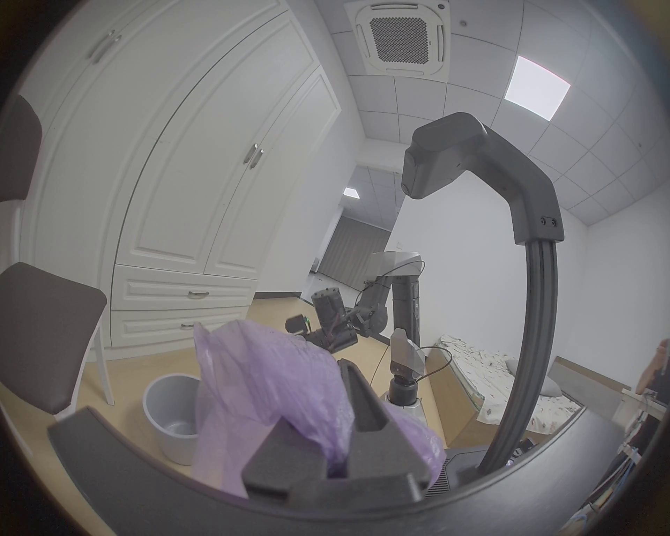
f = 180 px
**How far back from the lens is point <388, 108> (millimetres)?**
1862

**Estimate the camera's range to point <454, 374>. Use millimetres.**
1160

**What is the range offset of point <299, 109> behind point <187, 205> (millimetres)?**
222

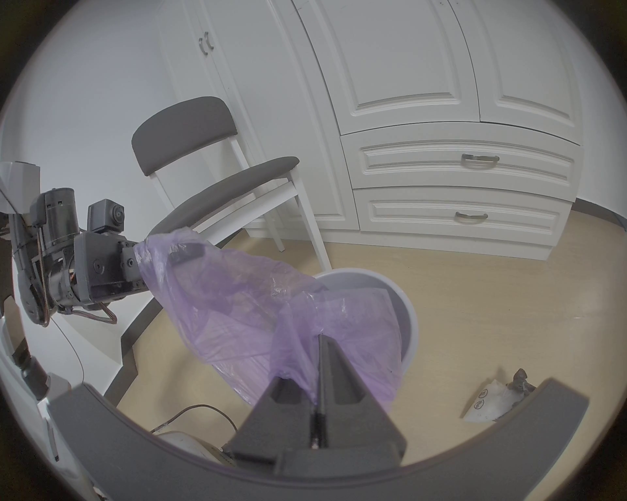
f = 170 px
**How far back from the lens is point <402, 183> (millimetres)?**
465

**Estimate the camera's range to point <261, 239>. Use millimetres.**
1057

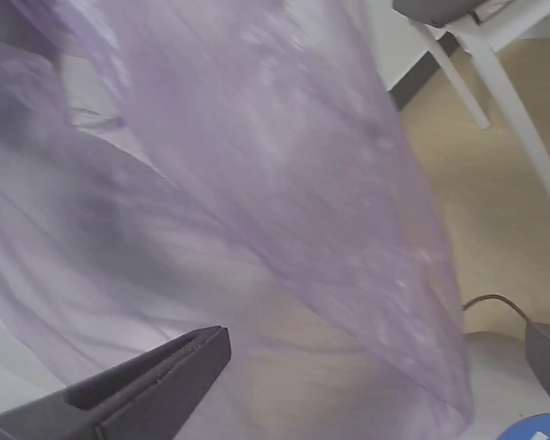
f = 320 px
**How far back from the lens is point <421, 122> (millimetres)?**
967

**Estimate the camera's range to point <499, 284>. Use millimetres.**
476

